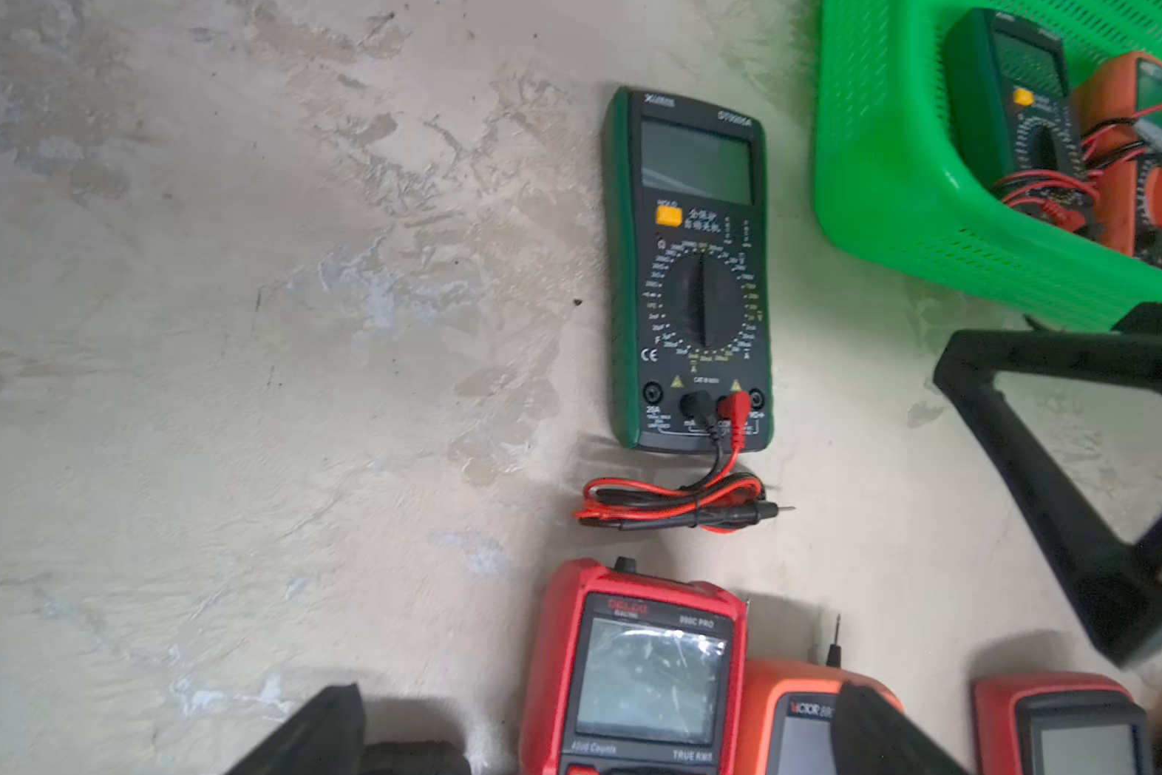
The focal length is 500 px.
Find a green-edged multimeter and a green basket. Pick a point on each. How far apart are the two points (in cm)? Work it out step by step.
Green-edged multimeter: at (684, 151), depth ≈ 24.9 cm
Green basket: at (906, 209), depth ≈ 23.9 cm
Offset in the image plane ≈ 11.0 cm
Depth offset = 24.9 − 23.9 = 1.0 cm
Distance = √(offset in the image plane² + depth offset²) = √(11.0² + 1.0²) = 11.0 cm
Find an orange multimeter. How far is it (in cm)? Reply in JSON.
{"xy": [1148, 215], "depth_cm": 32.8}
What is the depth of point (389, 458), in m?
0.212
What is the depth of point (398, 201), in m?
0.227
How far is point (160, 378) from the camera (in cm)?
18.8
